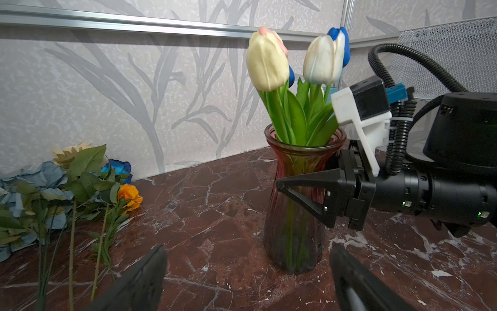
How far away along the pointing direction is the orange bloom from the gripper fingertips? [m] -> 0.275 m from the fingertips.
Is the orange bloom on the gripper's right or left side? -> That's left.
